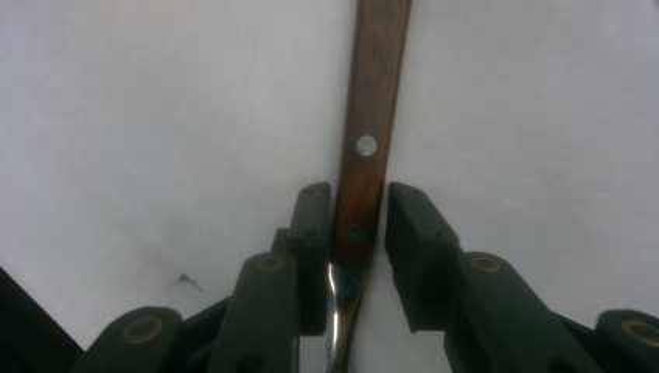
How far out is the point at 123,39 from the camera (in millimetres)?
110

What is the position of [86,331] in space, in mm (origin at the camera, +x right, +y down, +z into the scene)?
(-86, 51, 119)

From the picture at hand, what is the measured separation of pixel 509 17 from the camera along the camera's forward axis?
106mm

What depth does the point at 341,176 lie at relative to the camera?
3.57 inches

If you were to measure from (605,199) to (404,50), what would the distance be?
8.2 cm

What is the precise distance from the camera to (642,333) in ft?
0.174

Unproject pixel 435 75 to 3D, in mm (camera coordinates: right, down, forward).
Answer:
(34, -36, 108)

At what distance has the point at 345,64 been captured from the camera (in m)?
0.108

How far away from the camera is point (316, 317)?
74mm

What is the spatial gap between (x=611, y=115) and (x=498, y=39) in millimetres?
44

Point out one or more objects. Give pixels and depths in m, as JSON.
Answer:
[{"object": "handle", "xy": [366, 156], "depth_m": 0.093}]

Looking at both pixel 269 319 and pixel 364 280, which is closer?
pixel 269 319

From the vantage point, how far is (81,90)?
11.1 cm

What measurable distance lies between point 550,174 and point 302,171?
81 millimetres

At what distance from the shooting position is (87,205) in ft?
0.376

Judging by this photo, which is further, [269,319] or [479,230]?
[479,230]

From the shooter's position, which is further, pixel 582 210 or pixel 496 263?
pixel 582 210
